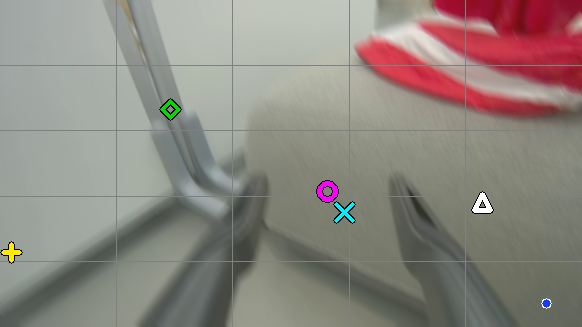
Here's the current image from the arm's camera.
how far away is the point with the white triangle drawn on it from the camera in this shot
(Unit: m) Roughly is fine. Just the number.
0.28
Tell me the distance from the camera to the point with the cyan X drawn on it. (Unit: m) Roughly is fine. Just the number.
0.39
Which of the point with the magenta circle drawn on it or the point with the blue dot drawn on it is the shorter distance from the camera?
point with the blue dot drawn on it
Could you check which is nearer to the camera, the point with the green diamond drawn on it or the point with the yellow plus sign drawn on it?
point with the yellow plus sign drawn on it
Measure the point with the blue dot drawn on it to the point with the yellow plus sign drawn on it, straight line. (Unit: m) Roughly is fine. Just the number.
0.74
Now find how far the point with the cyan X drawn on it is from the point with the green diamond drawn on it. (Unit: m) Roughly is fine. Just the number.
0.46
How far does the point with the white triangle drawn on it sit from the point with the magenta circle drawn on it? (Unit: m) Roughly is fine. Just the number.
0.18
